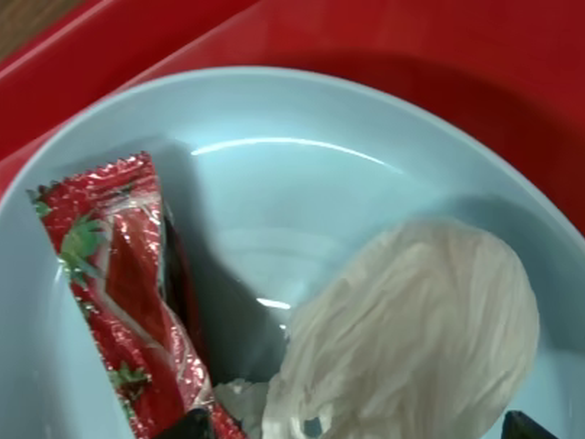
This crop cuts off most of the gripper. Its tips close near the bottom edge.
Q: If the gripper were to line up with the crumpled white paper scrap at (404, 355), would it shift left or right?
a. left b. right
A: b
Q: Follow the gripper's pointing line: does it get within 3 cm of the red wrapper at (136, 326)?
a. No b. Yes
A: a
Q: Determine if the end effector, advanced 6 cm along its pointing direction, would still be short of the red wrapper at (136, 326).
a. Yes b. No
A: b
Q: How far forward is the crumpled white paper scrap at (404, 355), measured from the fingertips along where the gripper points?
A: 1.0 cm
